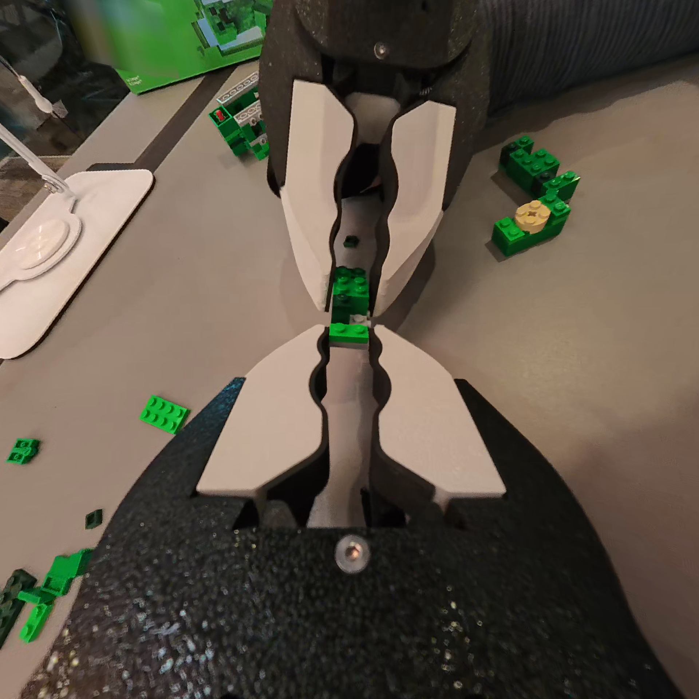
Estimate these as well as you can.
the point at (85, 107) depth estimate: 2.269 metres
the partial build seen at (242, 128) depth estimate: 0.252 metres
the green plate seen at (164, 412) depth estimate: 0.184 metres
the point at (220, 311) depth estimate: 0.212 metres
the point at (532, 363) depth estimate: 0.143 metres
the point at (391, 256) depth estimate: 0.129 metres
